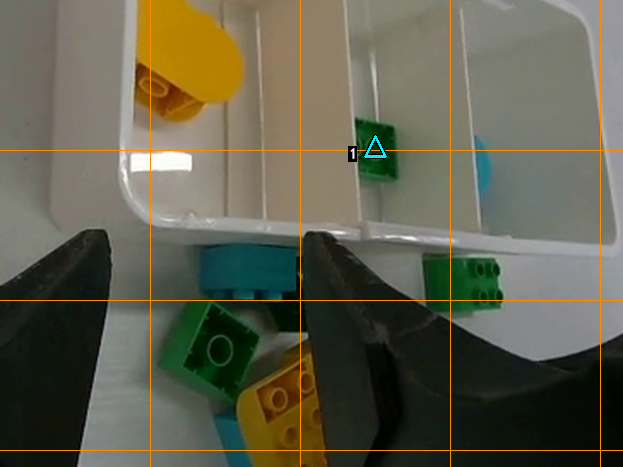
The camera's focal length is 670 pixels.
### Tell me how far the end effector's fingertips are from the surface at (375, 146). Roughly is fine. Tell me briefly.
Roughly 236 millimeters.

